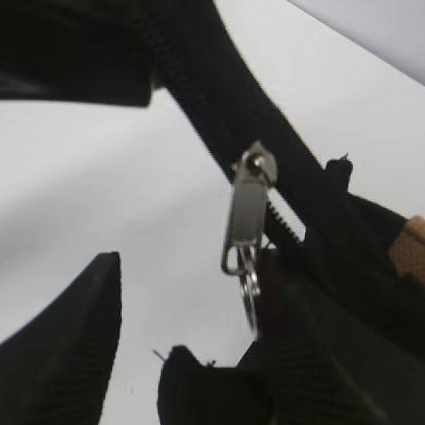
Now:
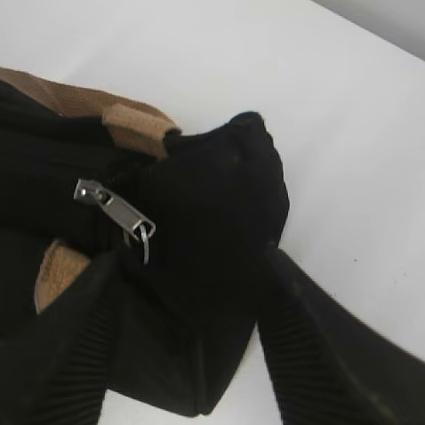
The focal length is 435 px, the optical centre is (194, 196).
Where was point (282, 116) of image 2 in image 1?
out of view
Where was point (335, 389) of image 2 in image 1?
on the gripper
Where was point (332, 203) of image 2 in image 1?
out of view
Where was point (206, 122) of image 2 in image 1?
out of view
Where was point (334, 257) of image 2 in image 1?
out of view
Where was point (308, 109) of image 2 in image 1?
out of view
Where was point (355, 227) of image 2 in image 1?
out of view
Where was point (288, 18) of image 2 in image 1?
out of view
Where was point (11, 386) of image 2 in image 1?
on the gripper
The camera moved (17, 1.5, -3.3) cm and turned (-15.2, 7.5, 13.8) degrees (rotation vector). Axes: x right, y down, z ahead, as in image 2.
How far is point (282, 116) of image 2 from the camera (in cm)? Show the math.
Same point in image 1: out of view, so can't triangulate
Depth by eye ≈ 36.0 cm
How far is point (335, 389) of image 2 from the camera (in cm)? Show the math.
Same point in image 1: it moves with the camera, so can't triangulate
Depth by eye ≈ 6.6 cm
